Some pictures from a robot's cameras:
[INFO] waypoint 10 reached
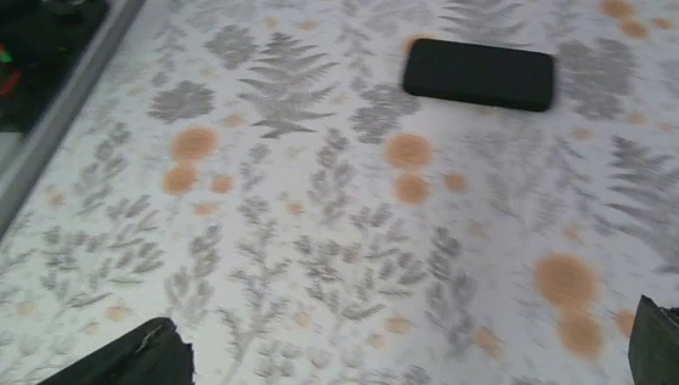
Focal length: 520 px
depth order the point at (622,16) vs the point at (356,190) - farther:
point at (622,16)
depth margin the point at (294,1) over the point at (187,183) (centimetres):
14.0
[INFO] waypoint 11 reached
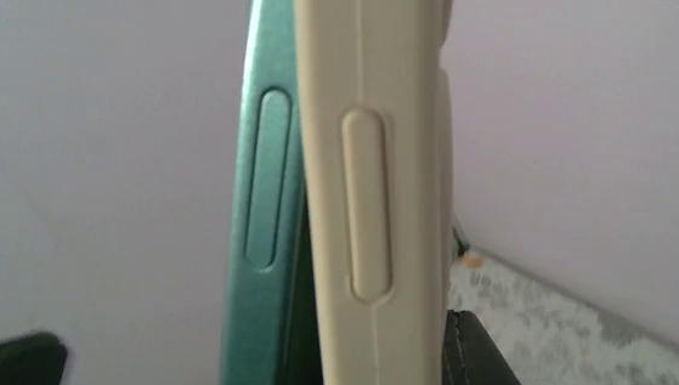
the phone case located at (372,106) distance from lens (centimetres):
4.3
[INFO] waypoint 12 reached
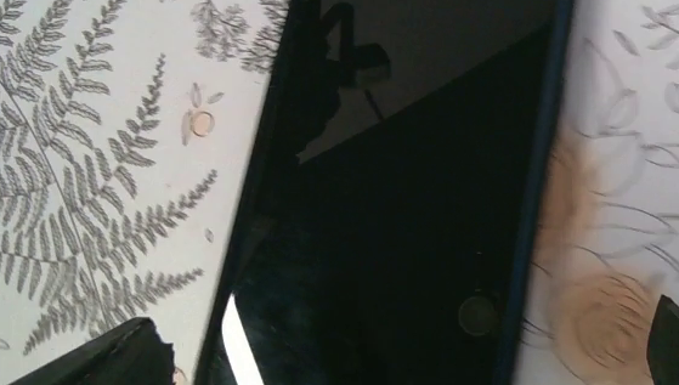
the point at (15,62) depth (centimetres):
18.9
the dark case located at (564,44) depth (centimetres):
12.4
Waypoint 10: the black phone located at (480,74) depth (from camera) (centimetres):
49.6
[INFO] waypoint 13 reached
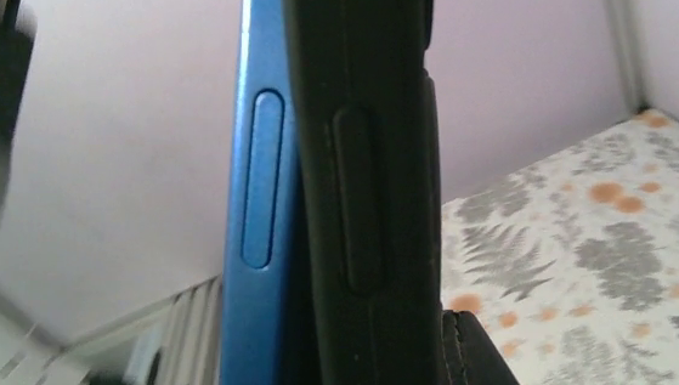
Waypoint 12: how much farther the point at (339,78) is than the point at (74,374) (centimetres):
6.3
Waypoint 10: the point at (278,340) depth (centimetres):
38.1
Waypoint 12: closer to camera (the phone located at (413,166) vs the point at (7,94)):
phone located at (413,166)
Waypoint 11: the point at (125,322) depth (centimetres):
72.5
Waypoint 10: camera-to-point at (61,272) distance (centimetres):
43.2
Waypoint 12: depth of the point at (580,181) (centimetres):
12.2
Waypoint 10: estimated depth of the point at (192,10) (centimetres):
61.7
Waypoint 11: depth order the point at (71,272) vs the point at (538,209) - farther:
point at (71,272)
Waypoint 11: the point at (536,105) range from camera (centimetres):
47.7
